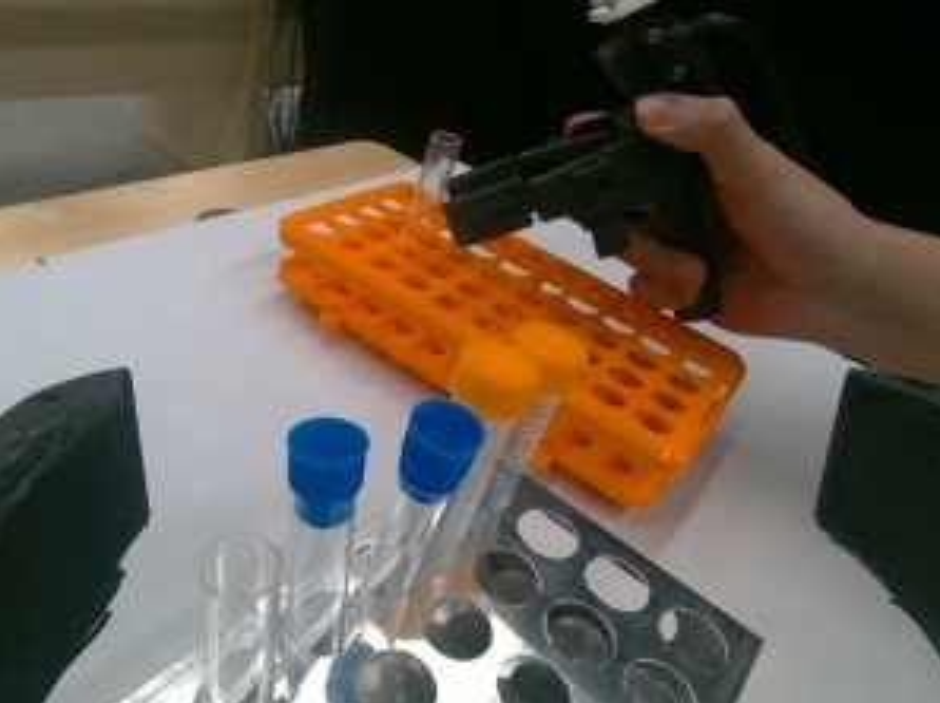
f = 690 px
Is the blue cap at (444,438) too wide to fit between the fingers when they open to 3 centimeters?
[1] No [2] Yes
1

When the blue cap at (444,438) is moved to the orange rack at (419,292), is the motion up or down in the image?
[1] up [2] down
1

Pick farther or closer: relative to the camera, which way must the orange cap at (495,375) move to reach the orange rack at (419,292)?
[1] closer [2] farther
2

